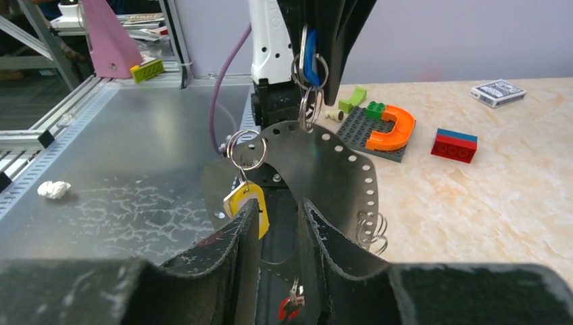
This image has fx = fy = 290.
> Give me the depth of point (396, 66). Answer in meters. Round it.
The camera is 0.74 meters from point (396, 66).
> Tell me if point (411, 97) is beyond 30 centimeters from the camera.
Yes
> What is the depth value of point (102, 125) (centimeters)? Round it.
About 62 centimeters from the camera.
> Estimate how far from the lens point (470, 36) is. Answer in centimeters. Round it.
Around 68 centimeters.
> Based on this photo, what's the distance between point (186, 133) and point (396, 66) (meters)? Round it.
About 0.54 meters apart.
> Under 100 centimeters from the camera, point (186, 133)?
Yes
